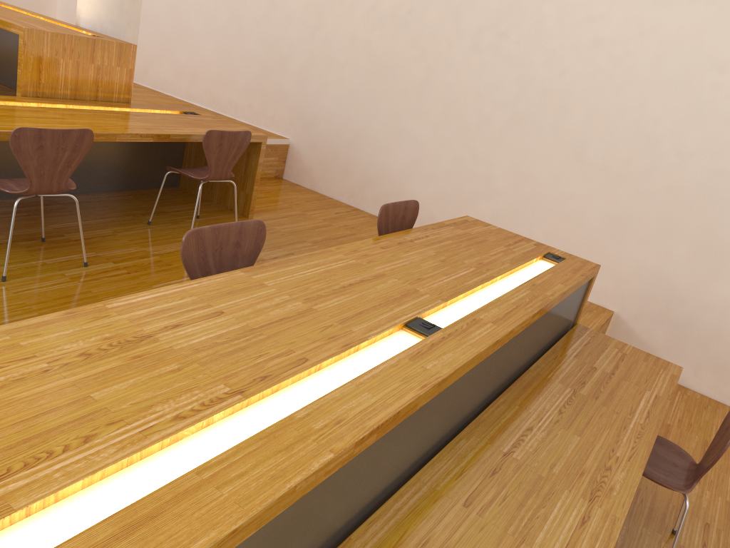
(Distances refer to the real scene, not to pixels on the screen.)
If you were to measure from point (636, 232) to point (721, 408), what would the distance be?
129cm

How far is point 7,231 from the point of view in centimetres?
334

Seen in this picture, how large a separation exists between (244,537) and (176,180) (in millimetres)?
4129

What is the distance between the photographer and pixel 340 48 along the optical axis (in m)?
5.38

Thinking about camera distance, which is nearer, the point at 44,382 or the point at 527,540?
the point at 44,382

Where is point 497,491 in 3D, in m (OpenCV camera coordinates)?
(0.37, 0.61, 1.77)

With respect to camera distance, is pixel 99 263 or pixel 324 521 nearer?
pixel 324 521

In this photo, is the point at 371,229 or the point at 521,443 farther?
the point at 371,229

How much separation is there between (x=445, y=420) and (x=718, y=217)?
10.3 feet

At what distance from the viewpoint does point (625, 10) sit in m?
4.18

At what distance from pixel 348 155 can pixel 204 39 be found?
2.01 m

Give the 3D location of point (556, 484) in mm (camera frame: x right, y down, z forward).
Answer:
(566, 621, 1869)

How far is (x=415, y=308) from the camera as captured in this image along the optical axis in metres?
2.04

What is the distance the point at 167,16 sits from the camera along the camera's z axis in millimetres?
6390

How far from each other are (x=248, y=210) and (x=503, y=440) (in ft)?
9.77

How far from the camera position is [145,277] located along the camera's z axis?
321 cm

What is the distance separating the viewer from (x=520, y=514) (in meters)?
1.70

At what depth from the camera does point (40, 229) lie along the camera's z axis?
3.47 meters

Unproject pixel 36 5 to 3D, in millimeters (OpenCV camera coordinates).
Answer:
(-3686, -3014, 7098)

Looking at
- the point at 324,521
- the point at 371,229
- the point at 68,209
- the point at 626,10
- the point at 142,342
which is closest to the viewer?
the point at 324,521

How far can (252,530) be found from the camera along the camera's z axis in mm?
1053

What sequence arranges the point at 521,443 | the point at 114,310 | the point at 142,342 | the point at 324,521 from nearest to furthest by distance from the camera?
the point at 324,521 → the point at 142,342 → the point at 114,310 → the point at 521,443

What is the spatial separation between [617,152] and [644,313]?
45.0 inches
